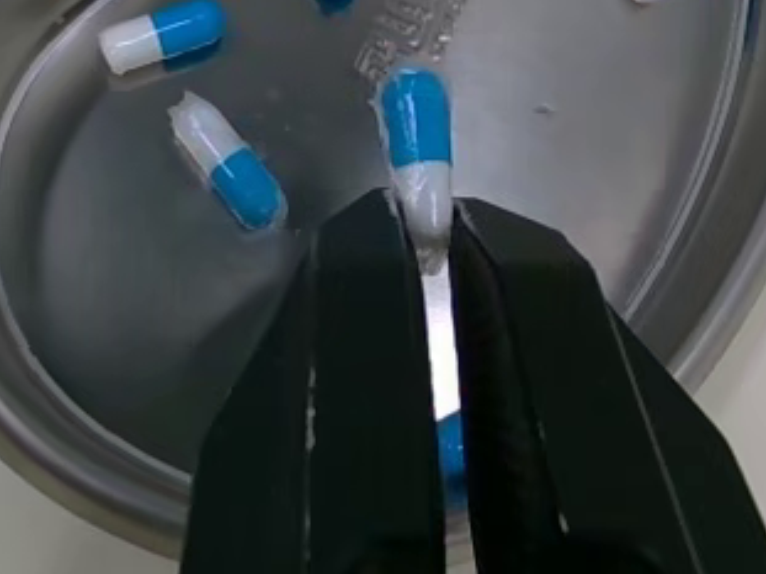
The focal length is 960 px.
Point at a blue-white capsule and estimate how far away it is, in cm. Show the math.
Pixel: (183, 28)
Endpoints: (103, 55), (222, 15)
Size in the image = √((222 − 103)² + (55 − 15)²) = 126 px
Physical size ≈ 1.9 cm
Distance = focal length × physical size ÷ size in the image = 960 × 1.9 ÷ 126 = 14.5 cm
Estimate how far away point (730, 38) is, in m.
0.165
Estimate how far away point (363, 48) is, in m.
0.158
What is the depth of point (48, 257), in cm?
13.7
